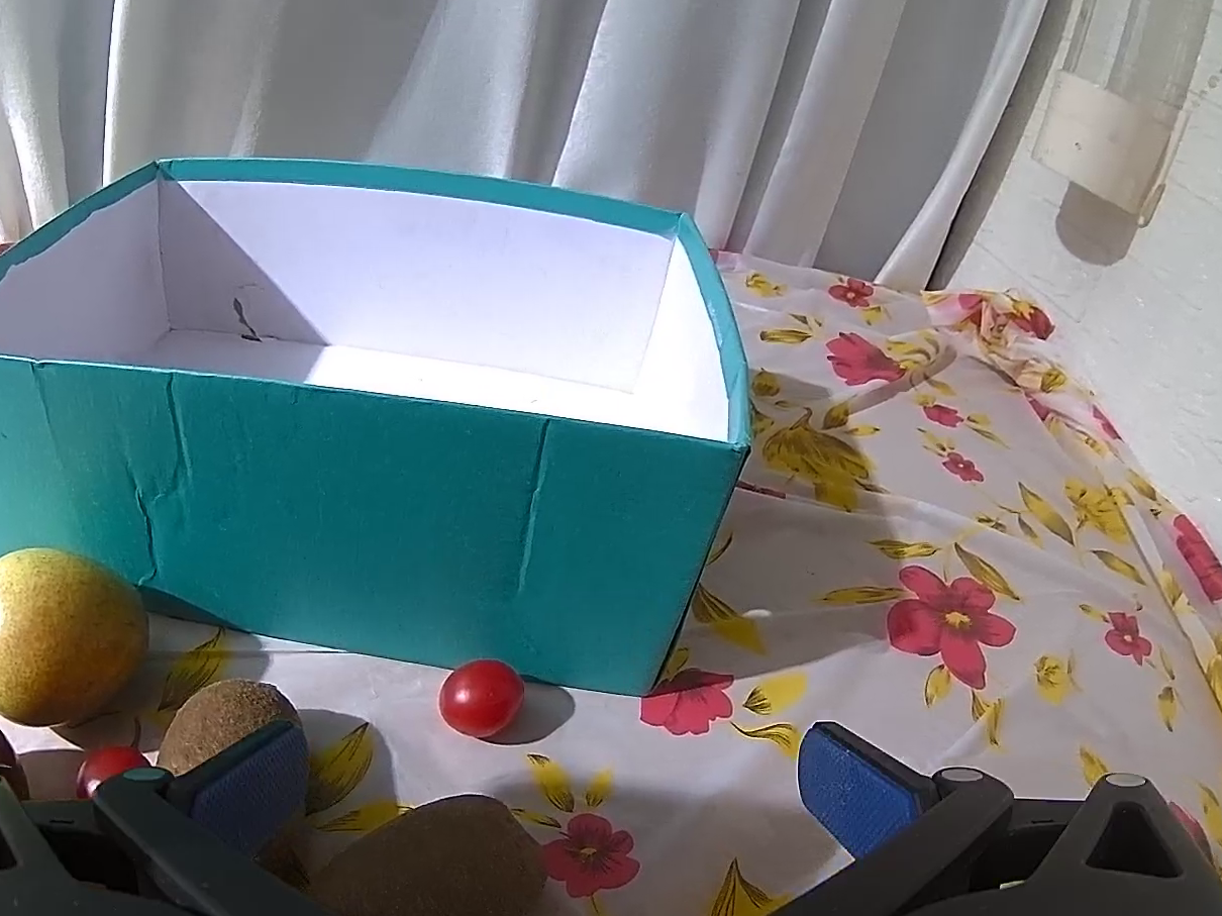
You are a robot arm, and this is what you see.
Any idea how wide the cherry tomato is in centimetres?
2.7
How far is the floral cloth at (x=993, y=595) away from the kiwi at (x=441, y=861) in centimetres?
30.7
